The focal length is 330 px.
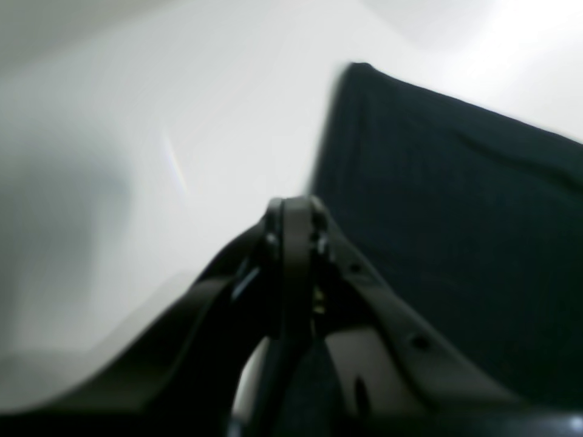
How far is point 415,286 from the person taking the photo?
0.750 ft

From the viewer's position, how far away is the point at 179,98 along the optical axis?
259mm

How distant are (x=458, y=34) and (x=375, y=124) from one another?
0.129 meters

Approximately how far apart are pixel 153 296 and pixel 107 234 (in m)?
0.055

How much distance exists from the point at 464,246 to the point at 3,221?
0.323 metres

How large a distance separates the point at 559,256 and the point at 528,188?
55mm

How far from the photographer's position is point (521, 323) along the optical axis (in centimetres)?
22.7

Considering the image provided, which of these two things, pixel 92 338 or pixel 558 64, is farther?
pixel 558 64

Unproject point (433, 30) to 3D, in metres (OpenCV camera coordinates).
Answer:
(0.128, -0.170, 0.297)

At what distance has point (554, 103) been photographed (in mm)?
281

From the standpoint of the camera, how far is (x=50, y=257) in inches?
8.55

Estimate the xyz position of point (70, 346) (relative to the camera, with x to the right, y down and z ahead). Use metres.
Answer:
(-0.137, 0.079, 0.202)

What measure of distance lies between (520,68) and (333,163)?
0.197m

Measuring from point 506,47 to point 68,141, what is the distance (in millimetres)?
375

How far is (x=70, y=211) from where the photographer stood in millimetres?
227

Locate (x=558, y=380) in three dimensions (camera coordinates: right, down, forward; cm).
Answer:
(17.9, 10.9, 21.7)

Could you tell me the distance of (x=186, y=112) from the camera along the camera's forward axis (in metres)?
0.256

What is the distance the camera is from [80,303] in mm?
210

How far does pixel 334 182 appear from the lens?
24.6 centimetres
